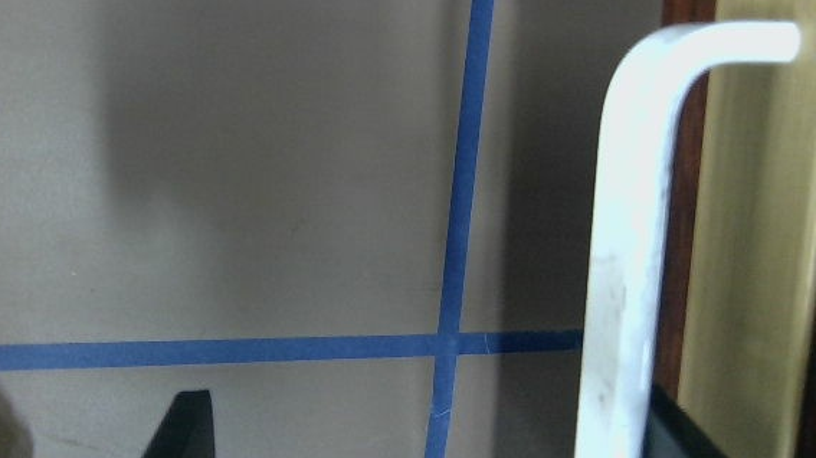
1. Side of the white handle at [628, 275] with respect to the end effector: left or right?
right
